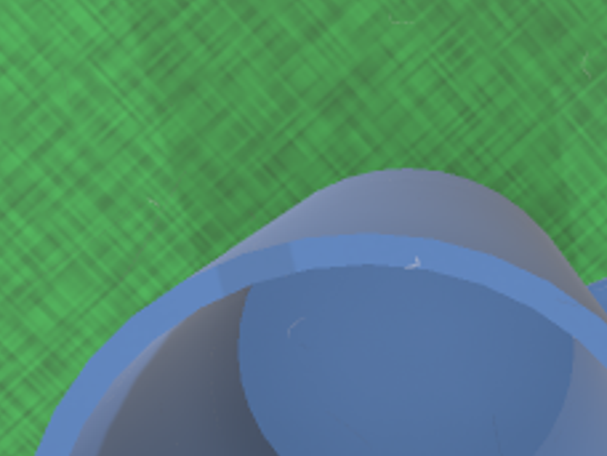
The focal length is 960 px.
<question>Compute the norm of the vector from the surface at [390, 164] to the surface at [38, 92]. [millimetres]</question>
<answer>65 mm</answer>
<question>Would you say the surface at [169, 436] or the surface at [38, 92] is farther from the camera?</question>
<answer>the surface at [38, 92]</answer>
<question>how far away is the surface at [216, 209] from the camera in this shot
[millimetres]</question>
<answer>187 mm</answer>
<question>From the camera's point of view, is the surface at [145, 193] more than 90 mm away? Answer yes or no.</question>
<answer>yes</answer>
<question>quick check: the surface at [153, 417] or the surface at [390, 164] closer to cam?</question>
<answer>the surface at [153, 417]</answer>
<question>Checking: how far is the surface at [35, 374] from my camera right now? [millimetres]</question>
<answer>196 mm</answer>
